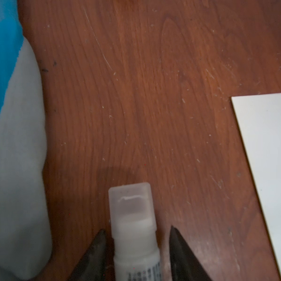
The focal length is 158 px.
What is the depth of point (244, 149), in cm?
13.1
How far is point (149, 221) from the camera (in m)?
0.09
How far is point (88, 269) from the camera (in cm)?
6.6
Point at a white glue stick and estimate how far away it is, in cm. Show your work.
Location: (131, 219)
Endpoints: (111, 234), (156, 231)
Size in pixels = sqrt((156 - 111)^2 + (234 - 231)^2) = 45 px
Real size: about 2.4 cm
Depth = focal length * real size / size in pixels = 158 * 2.4 / 45 = 8.4 cm
